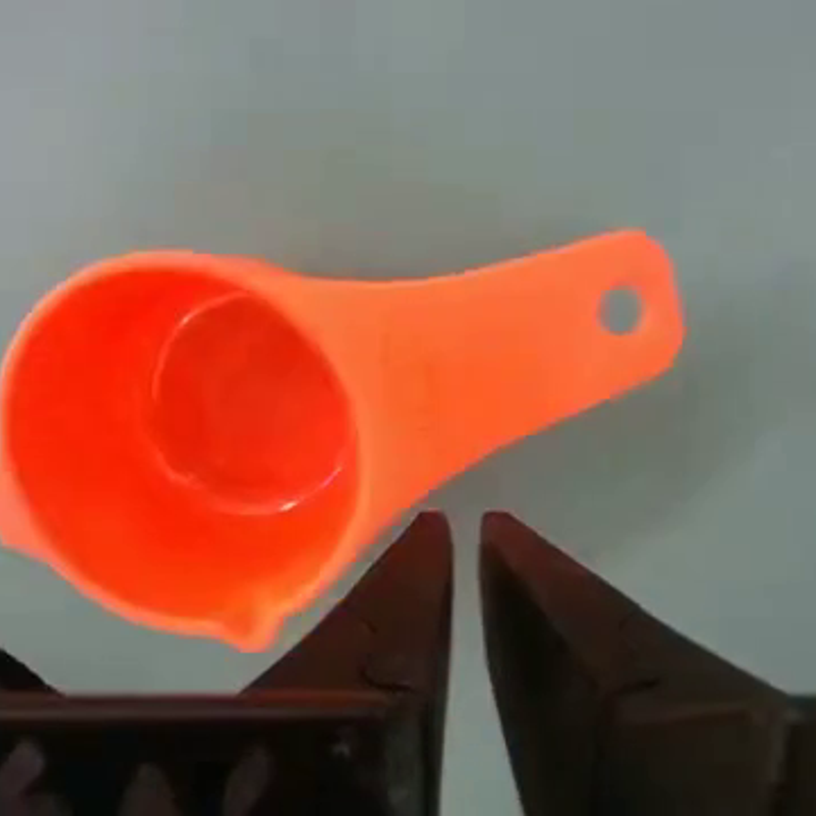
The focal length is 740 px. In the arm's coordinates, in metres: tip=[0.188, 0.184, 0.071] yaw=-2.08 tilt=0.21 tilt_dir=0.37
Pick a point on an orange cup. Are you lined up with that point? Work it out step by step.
Orange cup: at (211, 443)
Going straight down, the gripper lands at: (488, 430)
Gap right in the image ≈ -0.067 m
Gap up in the image ≈ -0.003 m
Image right, in the arm's axes = (cos(yaw), sin(yaw)) = (cos(-2.08), sin(-2.08)) = (-0.487, -0.873)
Image up, in the arm's axes = (-sin(yaw), cos(yaw)) = (0.873, -0.487)
Move = gap right × image right + gap up × image up = -0.067 × (-0.487, -0.873) + (-0.003) × (0.873, -0.487) = (0.030, 0.060) m
Target = tip + move = (0.188, 0.184) + (0.030, 0.060) = (0.218, 0.244) m
Length of the move = √(0.030² + 0.060²) = 0.067 m
Lined up (within 0.02 m)? 0.067 ≥ 0.02, so no
